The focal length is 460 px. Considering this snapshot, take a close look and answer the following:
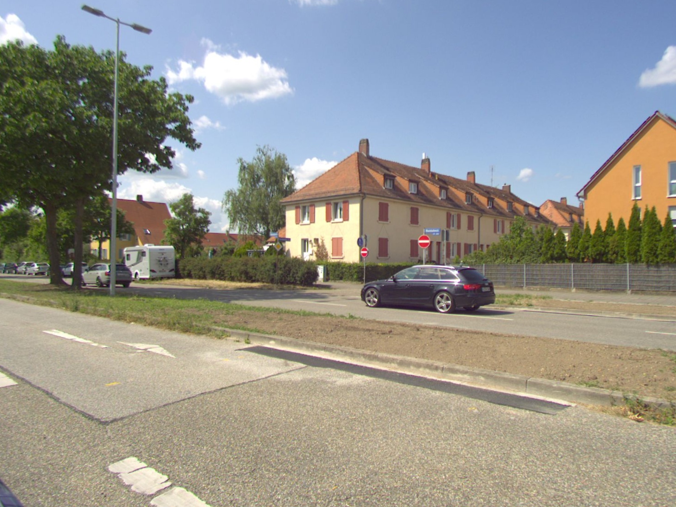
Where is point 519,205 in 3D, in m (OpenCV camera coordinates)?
(22.37, -5.69, 56.02)

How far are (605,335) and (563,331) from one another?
81cm

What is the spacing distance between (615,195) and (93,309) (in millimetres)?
32751

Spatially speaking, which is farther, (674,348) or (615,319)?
(615,319)

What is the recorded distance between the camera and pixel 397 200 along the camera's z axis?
3616 centimetres

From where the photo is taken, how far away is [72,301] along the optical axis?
15733 mm

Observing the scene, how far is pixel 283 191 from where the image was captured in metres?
50.3

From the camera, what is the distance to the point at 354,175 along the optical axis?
118 feet

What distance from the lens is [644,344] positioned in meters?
7.98

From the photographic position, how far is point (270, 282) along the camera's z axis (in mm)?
28004

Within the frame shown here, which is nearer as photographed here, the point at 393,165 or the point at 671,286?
the point at 671,286

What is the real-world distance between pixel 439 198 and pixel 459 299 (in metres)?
30.5

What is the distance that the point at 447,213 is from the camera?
42.2 metres

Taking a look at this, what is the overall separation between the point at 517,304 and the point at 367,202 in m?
22.3

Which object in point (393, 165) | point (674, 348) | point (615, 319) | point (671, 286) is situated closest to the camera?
point (674, 348)

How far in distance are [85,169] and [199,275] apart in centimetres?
1686

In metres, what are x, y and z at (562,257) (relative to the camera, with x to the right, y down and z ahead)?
(10.27, 0.19, 20.75)

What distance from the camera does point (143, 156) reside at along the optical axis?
2065 centimetres

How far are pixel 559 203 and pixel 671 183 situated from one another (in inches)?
1854

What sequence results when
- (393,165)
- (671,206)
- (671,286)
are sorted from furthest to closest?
(393,165), (671,206), (671,286)

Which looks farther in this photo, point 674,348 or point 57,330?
point 57,330

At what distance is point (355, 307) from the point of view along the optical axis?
16352 millimetres

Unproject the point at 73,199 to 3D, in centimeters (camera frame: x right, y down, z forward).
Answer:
(-1147, -227, 2021)
